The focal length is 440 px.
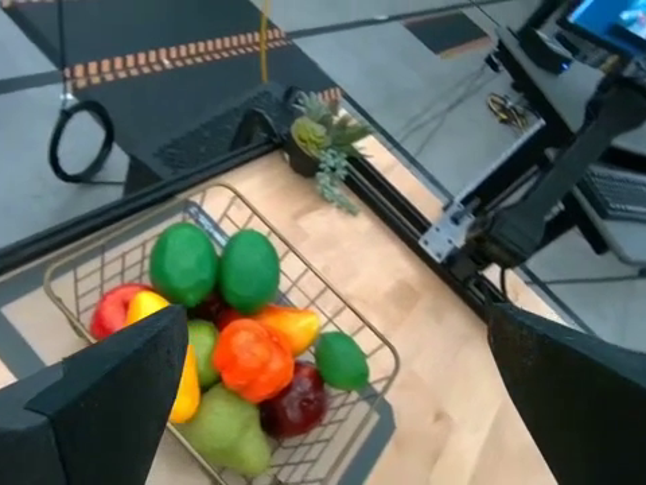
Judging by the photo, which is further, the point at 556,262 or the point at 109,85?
the point at 556,262

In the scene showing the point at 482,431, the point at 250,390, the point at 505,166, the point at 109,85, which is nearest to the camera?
the point at 250,390

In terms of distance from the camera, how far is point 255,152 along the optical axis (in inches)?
27.57

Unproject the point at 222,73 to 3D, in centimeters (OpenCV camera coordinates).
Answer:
(-50.8, -85.2, 217.3)

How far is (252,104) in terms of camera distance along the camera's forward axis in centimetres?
123.6

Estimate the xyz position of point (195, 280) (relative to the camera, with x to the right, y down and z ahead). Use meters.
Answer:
(-0.121, 0.037, 0.408)

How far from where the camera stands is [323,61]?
9.100 feet

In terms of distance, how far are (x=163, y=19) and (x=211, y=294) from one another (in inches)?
88.06

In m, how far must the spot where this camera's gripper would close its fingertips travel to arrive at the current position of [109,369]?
0.057

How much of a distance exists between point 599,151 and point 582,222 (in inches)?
19.67

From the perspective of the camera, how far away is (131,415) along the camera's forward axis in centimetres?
7.6

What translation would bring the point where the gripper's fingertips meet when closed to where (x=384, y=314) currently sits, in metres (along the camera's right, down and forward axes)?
(0.086, 0.087, 0.541)

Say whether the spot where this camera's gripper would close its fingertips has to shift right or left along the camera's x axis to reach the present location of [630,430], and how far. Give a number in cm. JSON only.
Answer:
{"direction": "right", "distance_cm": 4.3}

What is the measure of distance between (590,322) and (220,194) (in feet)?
8.397

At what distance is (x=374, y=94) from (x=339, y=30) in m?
0.664

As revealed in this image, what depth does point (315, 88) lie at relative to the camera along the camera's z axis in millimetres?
2561

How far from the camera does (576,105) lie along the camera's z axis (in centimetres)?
122.3

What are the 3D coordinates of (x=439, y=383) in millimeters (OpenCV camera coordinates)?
(165, 200, 627)

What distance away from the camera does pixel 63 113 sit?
1.261 meters

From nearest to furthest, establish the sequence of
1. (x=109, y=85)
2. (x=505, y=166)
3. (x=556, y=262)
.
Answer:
(x=505, y=166) < (x=109, y=85) < (x=556, y=262)

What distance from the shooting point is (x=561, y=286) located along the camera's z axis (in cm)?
259.8

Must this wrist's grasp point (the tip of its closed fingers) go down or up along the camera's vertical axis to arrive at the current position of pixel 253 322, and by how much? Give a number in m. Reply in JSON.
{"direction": "down", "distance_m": 0.055}

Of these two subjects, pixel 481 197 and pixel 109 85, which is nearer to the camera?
pixel 481 197

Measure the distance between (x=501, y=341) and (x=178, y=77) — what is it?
2165mm

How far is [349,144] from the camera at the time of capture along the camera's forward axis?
2.336 ft

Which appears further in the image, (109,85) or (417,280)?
(109,85)

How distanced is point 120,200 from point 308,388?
12.59 inches
